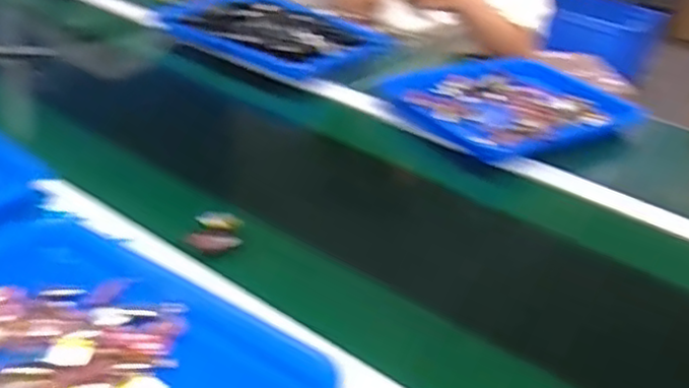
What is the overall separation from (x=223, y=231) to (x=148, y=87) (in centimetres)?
80.8

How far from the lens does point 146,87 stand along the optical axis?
138.1cm

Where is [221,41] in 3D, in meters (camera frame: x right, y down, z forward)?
(-0.181, -0.226, 1.029)

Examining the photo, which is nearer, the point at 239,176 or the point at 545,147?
the point at 545,147

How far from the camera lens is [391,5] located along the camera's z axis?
1.29 m

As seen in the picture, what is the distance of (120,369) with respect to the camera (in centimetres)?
50.7

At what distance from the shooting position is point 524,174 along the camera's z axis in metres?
0.82

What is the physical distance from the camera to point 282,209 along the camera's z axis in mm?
1469

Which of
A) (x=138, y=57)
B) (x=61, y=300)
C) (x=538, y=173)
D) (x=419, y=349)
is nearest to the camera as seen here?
(x=61, y=300)

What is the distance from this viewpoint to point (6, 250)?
1.956 feet

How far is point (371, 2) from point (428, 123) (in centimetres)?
40.5

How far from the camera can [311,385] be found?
0.49 metres

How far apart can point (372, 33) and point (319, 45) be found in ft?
0.37

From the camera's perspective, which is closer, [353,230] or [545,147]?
[545,147]

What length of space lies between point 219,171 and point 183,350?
95.2 cm

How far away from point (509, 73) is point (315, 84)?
30.4 cm

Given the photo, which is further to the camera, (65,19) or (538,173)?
(65,19)

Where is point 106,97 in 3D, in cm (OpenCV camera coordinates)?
(-46.2, -18.8, 136.4)

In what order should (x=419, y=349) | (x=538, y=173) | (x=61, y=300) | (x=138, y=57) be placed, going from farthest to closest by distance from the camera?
(x=138, y=57) → (x=419, y=349) → (x=538, y=173) → (x=61, y=300)

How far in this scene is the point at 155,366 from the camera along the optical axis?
51.5 cm

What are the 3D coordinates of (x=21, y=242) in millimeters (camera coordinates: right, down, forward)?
(-275, 41, 604)

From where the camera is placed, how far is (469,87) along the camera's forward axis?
0.99m

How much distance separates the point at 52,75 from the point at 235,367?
0.99m
